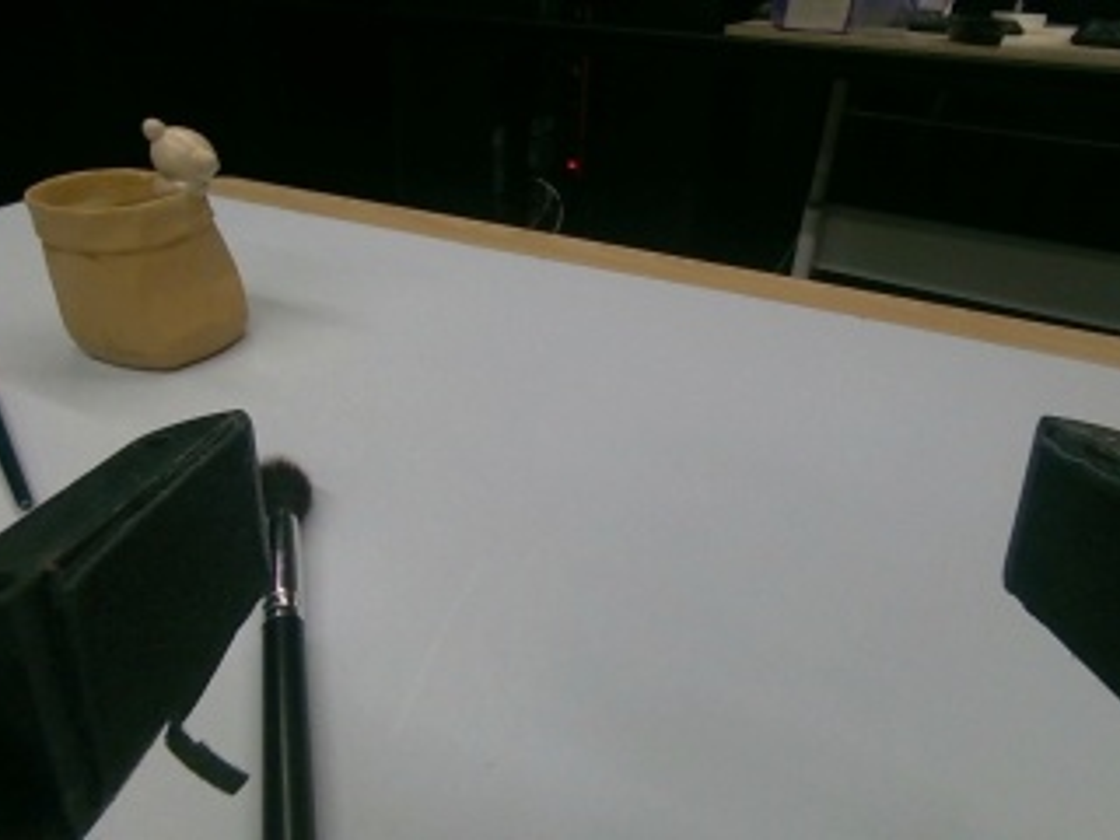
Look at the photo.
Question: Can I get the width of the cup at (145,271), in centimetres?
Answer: 7.8cm

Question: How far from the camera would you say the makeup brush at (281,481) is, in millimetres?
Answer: 262mm

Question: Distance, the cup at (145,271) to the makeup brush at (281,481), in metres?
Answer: 0.146m

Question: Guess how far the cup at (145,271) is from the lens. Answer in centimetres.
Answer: 33.7cm

